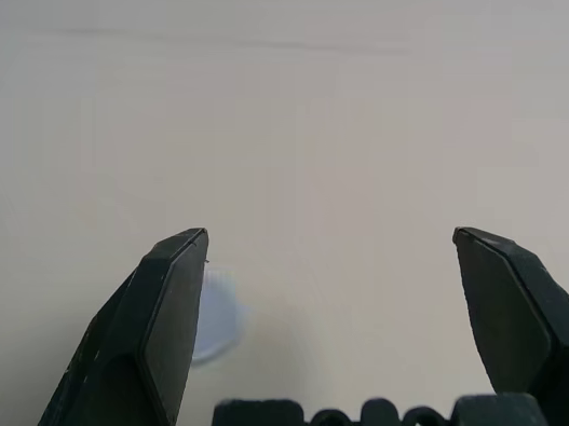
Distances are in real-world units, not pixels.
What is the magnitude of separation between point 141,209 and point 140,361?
0.732ft

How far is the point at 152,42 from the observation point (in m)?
0.443

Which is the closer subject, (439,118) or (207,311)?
(207,311)

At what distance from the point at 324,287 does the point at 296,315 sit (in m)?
0.025

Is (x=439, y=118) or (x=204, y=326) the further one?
(x=439, y=118)

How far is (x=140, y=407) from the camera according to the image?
8.5 cm

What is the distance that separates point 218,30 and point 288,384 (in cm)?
38.6

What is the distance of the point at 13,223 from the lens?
0.922 feet

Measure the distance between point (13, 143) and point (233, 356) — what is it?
0.252 m

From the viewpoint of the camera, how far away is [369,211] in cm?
28.8

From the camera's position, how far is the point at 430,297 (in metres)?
0.243

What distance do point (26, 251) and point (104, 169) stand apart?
79 millimetres

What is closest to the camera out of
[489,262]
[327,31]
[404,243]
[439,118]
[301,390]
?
[489,262]

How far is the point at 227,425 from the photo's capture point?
0.199ft

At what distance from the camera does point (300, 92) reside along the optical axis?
383mm

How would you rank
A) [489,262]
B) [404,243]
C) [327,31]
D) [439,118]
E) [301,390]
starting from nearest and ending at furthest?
1. [489,262]
2. [301,390]
3. [404,243]
4. [439,118]
5. [327,31]

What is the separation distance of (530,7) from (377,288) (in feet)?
1.544

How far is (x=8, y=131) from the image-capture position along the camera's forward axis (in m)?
0.347

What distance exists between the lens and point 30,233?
0.275 m

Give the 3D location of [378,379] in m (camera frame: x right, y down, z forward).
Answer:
(0.047, 0.083, 0.211)

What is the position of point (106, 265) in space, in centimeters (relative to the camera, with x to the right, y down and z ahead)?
(-10.7, 3.2, 25.8)

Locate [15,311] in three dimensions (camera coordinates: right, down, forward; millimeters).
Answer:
(-149, 54, 238)

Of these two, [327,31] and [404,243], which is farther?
[327,31]
